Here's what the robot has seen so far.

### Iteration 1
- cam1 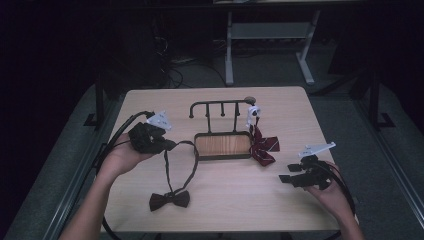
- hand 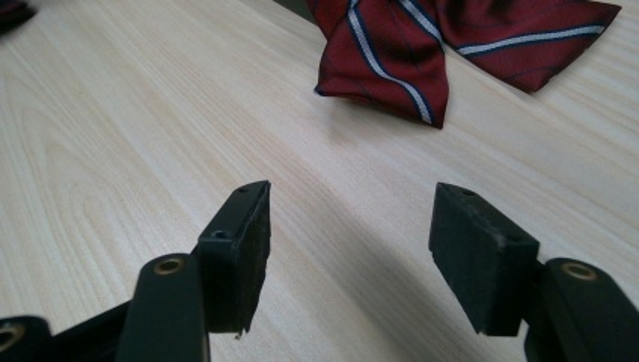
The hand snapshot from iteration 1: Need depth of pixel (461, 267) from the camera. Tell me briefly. Maybe 8.2cm.

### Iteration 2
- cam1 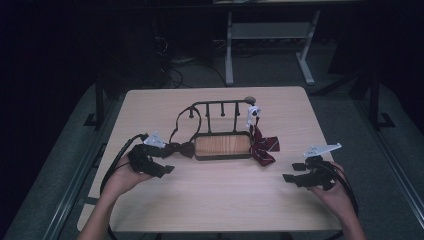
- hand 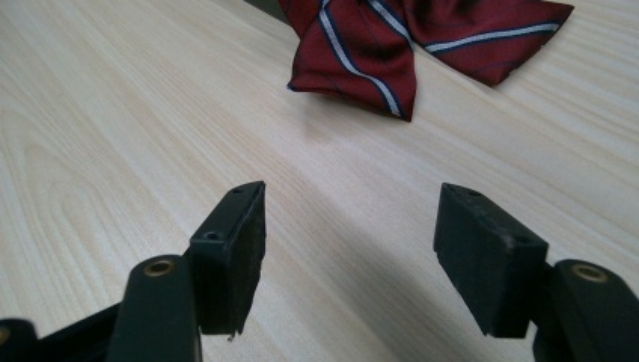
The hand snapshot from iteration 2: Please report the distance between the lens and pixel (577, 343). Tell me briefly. 5.1cm.
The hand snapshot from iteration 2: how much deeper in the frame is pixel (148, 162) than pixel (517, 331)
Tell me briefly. Something like 10.4cm.
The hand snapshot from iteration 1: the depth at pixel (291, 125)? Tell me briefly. Approximately 16.7cm.
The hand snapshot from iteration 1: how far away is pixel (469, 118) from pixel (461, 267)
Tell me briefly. Estimated: 9.2cm.
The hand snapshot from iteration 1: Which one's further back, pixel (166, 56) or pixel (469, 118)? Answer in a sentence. I'd go with pixel (166, 56).
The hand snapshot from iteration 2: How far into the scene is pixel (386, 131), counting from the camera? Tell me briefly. Looks like 15.9cm.
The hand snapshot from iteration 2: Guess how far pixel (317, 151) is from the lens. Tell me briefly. Approximately 16.1cm.
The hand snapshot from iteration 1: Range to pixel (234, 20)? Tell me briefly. 20.6cm from the camera.
